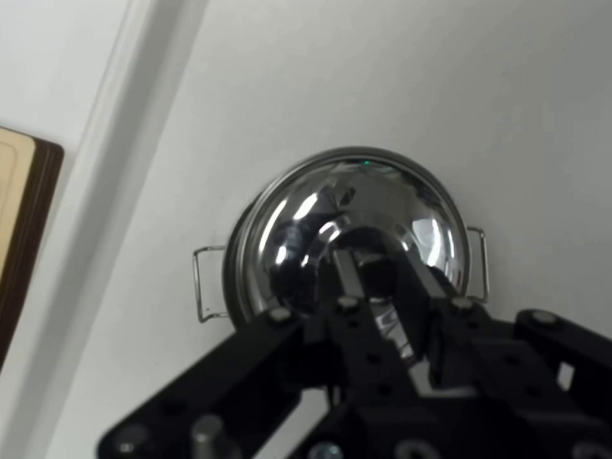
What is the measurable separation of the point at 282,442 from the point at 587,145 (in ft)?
0.715

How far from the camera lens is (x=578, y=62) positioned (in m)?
0.236

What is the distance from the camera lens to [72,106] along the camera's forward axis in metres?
0.242

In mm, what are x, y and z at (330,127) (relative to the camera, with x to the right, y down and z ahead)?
(12, -52, 238)

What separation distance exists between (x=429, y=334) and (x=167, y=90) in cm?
17.7

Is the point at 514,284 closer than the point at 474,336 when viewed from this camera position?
No

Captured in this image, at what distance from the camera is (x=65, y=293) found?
23.5cm

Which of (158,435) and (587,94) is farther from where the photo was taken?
(587,94)

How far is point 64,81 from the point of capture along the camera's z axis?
242mm

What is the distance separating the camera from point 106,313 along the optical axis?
0.802ft

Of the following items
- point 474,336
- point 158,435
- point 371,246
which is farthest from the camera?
point 371,246

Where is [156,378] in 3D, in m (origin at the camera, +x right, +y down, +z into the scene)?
(-0.080, 0.080, 0.247)

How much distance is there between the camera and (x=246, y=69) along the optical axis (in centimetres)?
23.7

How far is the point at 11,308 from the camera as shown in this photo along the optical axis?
0.240m

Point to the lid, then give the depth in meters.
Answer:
(364, 207), 0.190 meters

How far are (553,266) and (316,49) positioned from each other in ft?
0.534

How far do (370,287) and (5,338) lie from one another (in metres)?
0.200

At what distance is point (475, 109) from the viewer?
0.237 m
